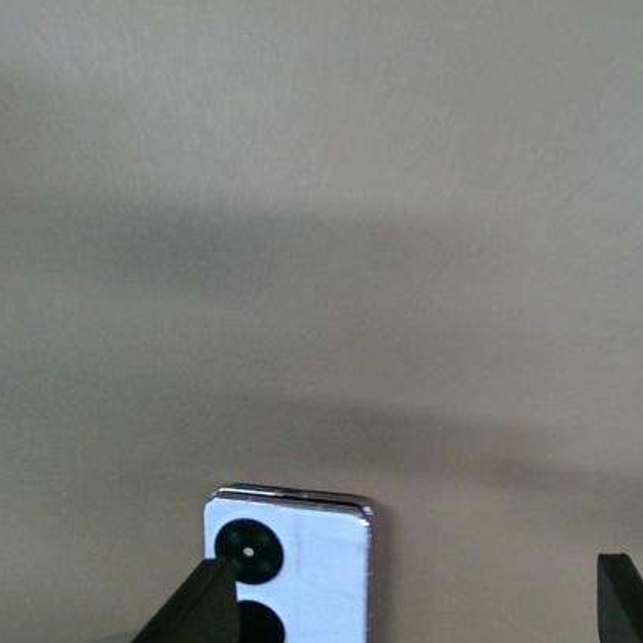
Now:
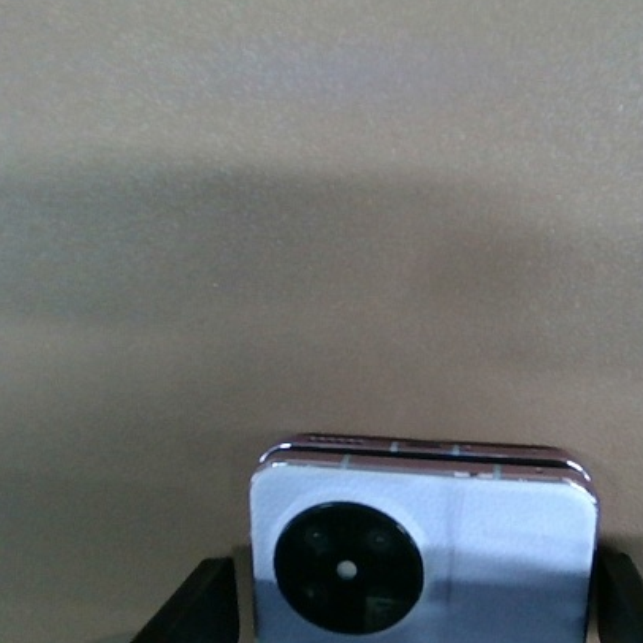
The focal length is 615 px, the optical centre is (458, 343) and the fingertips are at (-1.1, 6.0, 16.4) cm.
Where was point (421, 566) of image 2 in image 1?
[283, 551]
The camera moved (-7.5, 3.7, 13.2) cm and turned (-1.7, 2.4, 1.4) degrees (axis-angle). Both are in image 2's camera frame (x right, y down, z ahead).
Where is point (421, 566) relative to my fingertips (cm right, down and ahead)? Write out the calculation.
In image 1: (283, 551)
Lens distortion: small
With the camera's turn undone = (283, 551) rotated by (1.7, -2.4, -1.4) degrees = (262, 538)
Parallax in x = 262 - 421 = -159 px
Pixels from centre = 262 - 458 = -196 px
Depth = (focal length * move right - pixels from centre * move ahead) / parallax = (615 * (-7.5) - (-196) * 13.2) / (-159) = (-4612.5 - (-2587.2)) / (-159) = -2025.3 / (-159) = 12.7 cm
Right of the camera = (x - centre x) * depth / focal length = (421 - 458) * 12.7 / 615 = -0.8 cm
Down from the camera = (y - centre y) * depth / focal length = (566 - 343) * 12.7 / 615 = 4.6 cm
From the fingertips = (right, down, depth) - fingertips = (-0.8, 4.6, 12.7) - (-1.1, 6.0, 16.4) = (0.3, -1.4, -3.7) cm
Between the fingers? maybe
